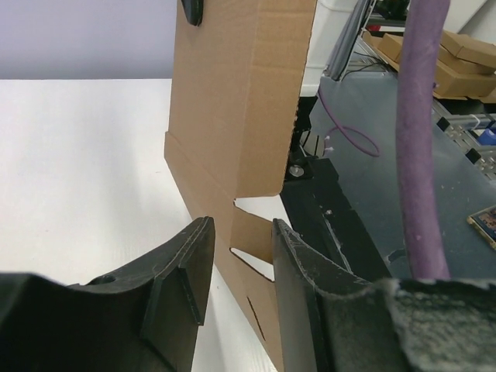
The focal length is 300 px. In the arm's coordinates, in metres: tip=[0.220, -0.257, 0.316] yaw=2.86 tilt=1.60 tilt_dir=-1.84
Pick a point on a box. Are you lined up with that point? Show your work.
Box: pixel (240, 62)
Going straight down, the gripper lands at: (213, 358)
Offset right in the picture ≈ -0.009 m (measured parallel to the ground, though from here the point appears right of the landing spot)
Offset up in the picture ≈ 0.064 m
Picture right, in the arm's axes = (cos(yaw), sin(yaw)) = (cos(2.86), sin(2.86)) = (-0.961, 0.278)
Picture up, in the arm's axes = (-sin(yaw), cos(yaw)) = (-0.278, -0.961)
Move = offset right · picture right + offset up · picture up = -0.009 · (-0.961, 0.278) + 0.064 · (-0.278, -0.961) = (-0.009, -0.064) m
New position = tip + move = (0.220, -0.257) + (-0.009, -0.064) = (0.211, -0.321) m
Distance to move = √((-0.009)² + (-0.064)²) = 0.065 m
Lined up (within 0.02 m)? 0.065 ≥ 0.02, so no
